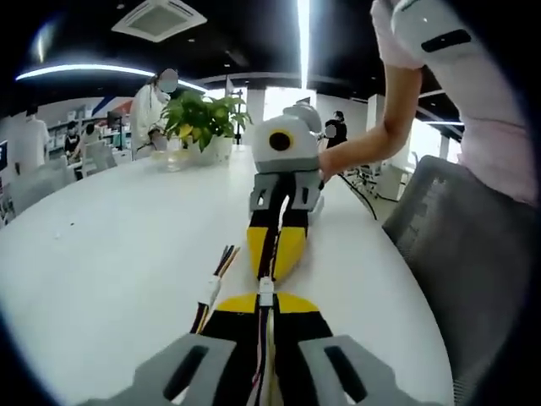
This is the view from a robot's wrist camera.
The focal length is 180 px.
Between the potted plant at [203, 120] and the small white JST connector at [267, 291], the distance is 0.627 m.
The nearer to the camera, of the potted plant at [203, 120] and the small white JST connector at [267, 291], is the small white JST connector.
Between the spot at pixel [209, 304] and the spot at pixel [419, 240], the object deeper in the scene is the spot at pixel [419, 240].
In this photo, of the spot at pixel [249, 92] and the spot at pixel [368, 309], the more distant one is the spot at pixel [249, 92].
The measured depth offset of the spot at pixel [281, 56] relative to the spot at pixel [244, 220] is 2.549 m.
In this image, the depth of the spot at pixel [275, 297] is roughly 0.108 m.
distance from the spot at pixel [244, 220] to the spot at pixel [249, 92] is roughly 5.439 m
